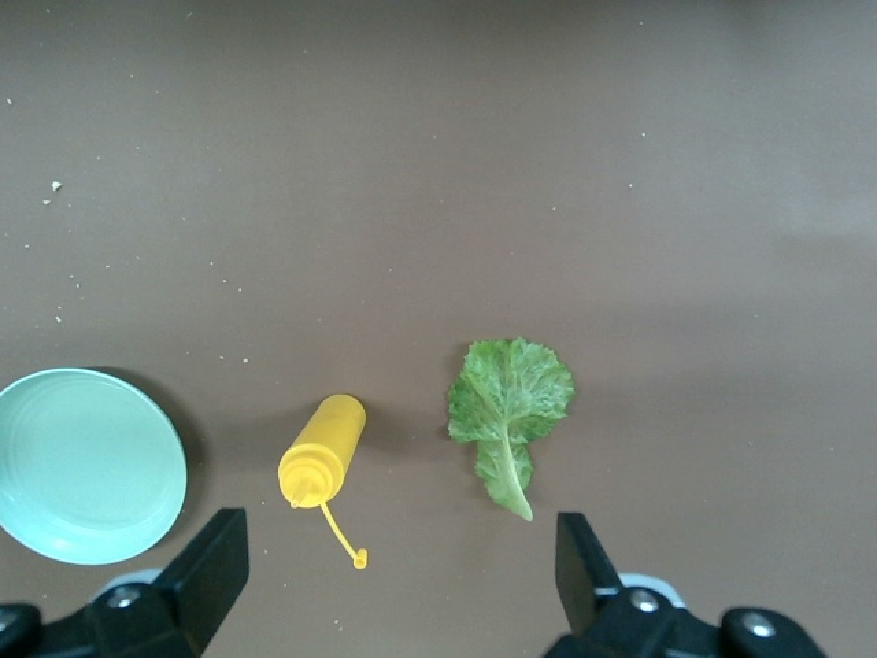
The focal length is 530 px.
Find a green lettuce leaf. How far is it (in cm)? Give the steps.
Location: (513, 390)
Edges: (482, 478), (528, 342)
Span in the image = sqrt((528 - 482)^2 + (478 - 342)^2) = 144 px
Physical span ≈ 13.9 cm
Distance from the camera = focal length * physical span / span in the image = 530 * 13.9 / 144 = 51.2 cm
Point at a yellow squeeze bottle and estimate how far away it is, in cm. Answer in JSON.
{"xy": [311, 469], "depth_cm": 36.7}
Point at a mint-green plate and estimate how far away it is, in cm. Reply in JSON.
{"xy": [92, 459], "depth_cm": 51.9}
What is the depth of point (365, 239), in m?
0.49
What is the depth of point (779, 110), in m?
0.47
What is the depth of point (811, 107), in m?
0.47
